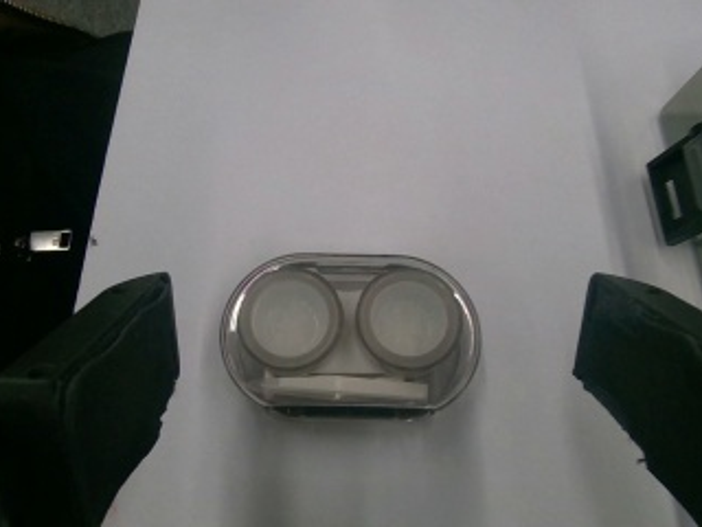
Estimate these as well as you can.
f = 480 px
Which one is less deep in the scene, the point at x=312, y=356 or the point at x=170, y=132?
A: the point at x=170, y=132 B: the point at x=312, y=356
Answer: B
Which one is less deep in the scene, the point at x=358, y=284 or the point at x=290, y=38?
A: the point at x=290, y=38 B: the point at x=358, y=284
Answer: B
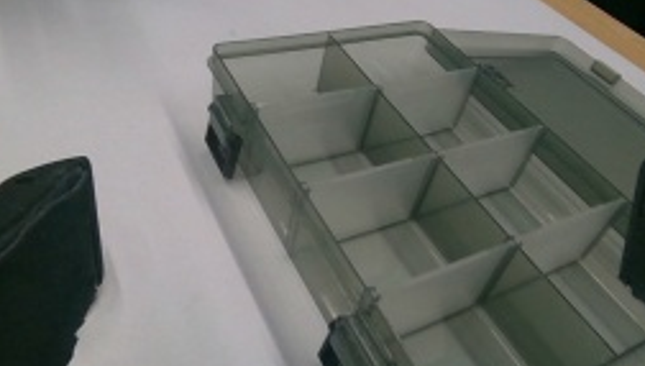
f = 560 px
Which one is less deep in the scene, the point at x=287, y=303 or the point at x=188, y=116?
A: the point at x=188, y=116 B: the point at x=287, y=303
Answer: B
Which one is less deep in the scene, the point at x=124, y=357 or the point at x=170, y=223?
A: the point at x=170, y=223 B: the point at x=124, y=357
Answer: B
